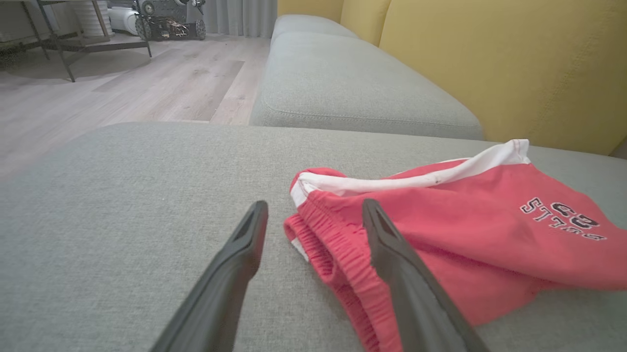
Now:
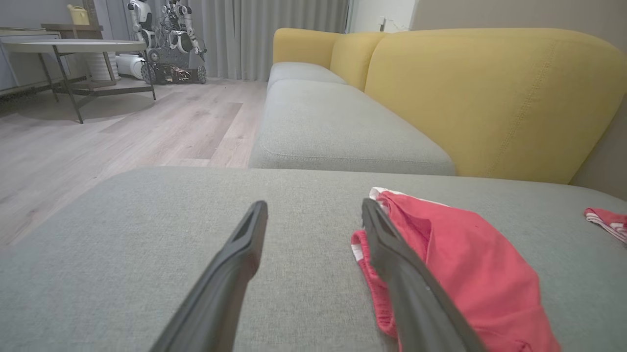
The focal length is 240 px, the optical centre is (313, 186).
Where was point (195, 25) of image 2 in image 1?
out of view
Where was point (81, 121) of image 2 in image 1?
[73, 79]
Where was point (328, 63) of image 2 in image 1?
[338, 16]
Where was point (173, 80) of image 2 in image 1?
[170, 36]
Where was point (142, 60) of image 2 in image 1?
[136, 14]
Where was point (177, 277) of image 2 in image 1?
[145, 262]
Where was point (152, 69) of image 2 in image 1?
[147, 23]
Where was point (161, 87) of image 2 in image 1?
[157, 43]
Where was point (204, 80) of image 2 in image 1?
[202, 36]
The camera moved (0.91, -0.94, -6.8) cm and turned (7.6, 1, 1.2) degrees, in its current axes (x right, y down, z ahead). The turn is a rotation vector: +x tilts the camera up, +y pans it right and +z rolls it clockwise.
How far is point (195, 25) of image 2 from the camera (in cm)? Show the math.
Same point in image 1: out of view, so can't triangulate
Depth by eye ≈ 298.2 cm
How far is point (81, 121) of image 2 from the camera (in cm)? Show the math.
Same point in image 1: (73, 79)
Lens distortion: too large to triangulate
Depth by eye ≈ 146.3 cm
